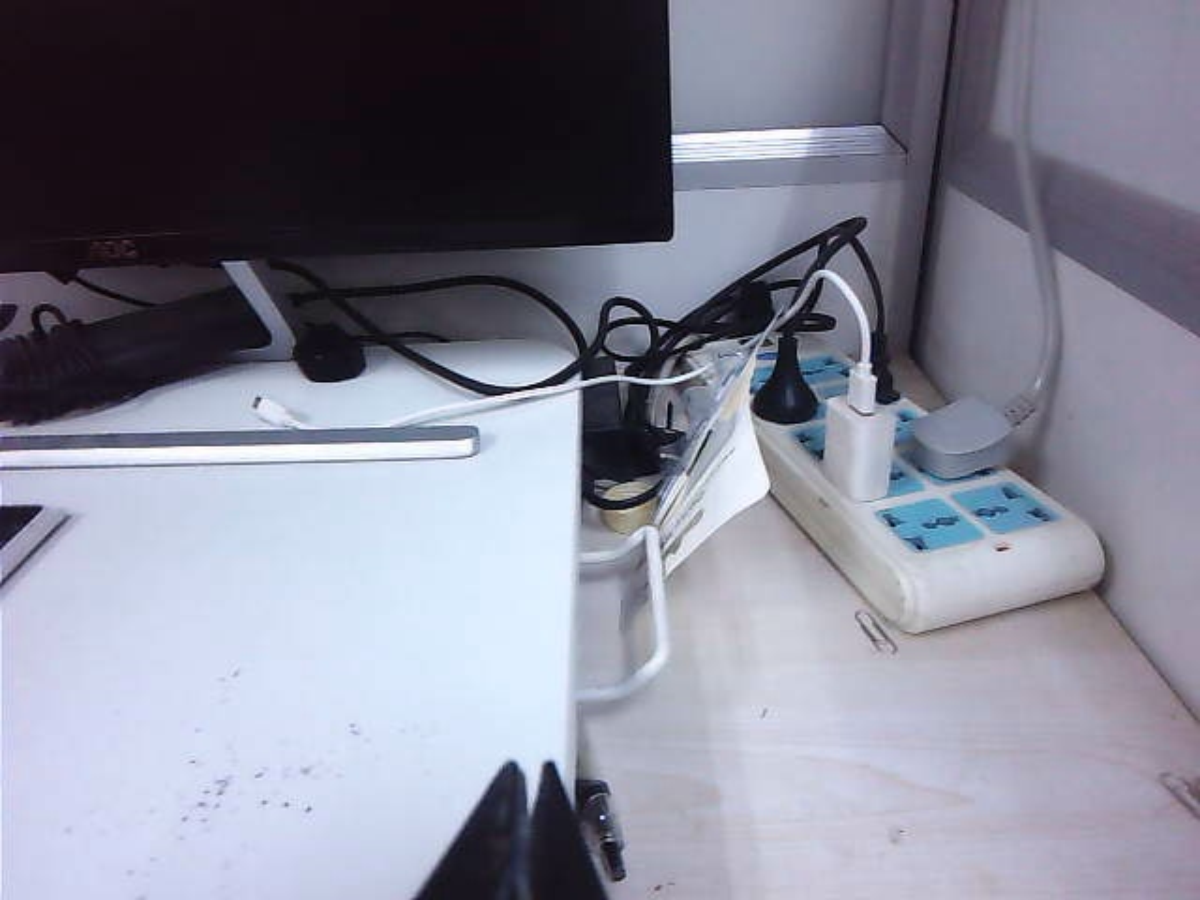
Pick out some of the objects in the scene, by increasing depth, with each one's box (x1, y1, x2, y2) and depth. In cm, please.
white paper tag: [656, 354, 769, 576], 34.2 cm
white power strip: [756, 347, 1104, 632], 35.8 cm
silver paper clip: [855, 609, 898, 654], 36.1 cm
white usb cable: [789, 270, 876, 416], 37.7 cm
black computer monitor: [0, 0, 671, 274], 38.2 cm
gray power plug: [911, 398, 1012, 480], 41.6 cm
tape roll: [600, 480, 658, 534], 42.2 cm
white usb cable: [251, 366, 709, 429], 43.1 cm
black power plug: [752, 332, 819, 424], 47.2 cm
gray metal bar: [673, 124, 906, 191], 55.5 cm

